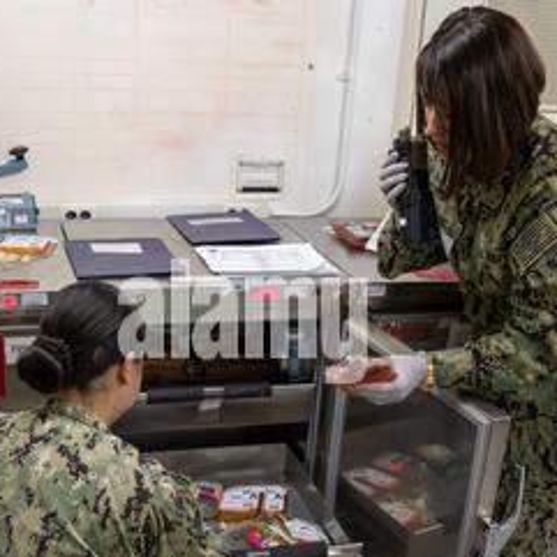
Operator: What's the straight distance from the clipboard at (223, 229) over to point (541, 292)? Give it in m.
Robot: 0.93 meters
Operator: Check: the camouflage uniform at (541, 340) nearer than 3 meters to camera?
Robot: yes
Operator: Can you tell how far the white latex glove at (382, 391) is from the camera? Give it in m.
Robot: 2.30 meters
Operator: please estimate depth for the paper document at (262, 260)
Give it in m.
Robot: 2.70 meters
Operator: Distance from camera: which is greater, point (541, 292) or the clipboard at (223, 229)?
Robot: the clipboard at (223, 229)
